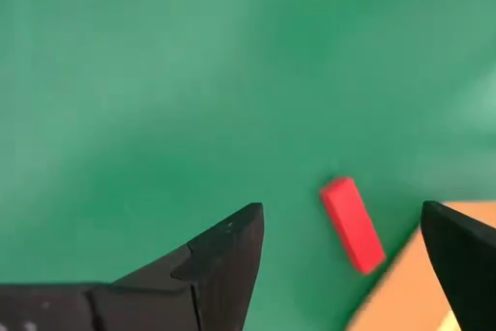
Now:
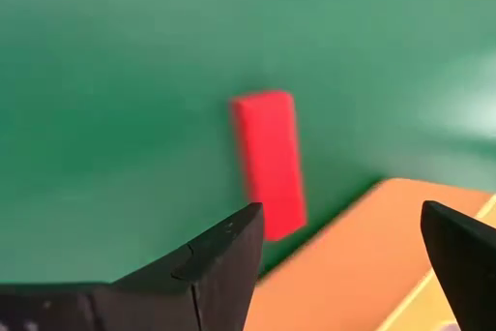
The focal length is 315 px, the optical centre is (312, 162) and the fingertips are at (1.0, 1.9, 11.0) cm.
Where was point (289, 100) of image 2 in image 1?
[353, 182]
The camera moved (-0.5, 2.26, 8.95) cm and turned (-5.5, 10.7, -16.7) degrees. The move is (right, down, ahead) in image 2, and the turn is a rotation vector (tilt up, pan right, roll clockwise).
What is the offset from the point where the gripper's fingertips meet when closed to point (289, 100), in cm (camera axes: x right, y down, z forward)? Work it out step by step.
Same point in image 1: (353, 182)
Lens distortion: small
With the camera's turn undone = (353, 182) rotated by (5.5, -10.7, 16.7) degrees = (292, 154)
Disparity in y = 154 - 100 = 54 px
Pixels from centre = 154 - 162 = -8 px
Depth = (focal length · move down - pixels from centre · move ahead) / disparity = (315 · 2.26 - (-8) · 8.95) / 54 = (711.9 - (-71.6)) / 54 = 783.5 / 54 = 14.5 cm
Right of the camera = (x - centre x) · depth / focal length = (289 - 312) · 14.5 / 315 = -1.1 cm
Down from the camera = (y - centre y) · depth / focal length = (100 - 162) · 14.5 / 315 = -2.9 cm
From the fingertips = (right, down, depth) - fingertips = (-1.1, -2.9, 14.5) - (1.0, 1.9, 11.0) = (-2.1, -4.8, 3.5) cm
If I closed now, would that point be between the fingertips? no
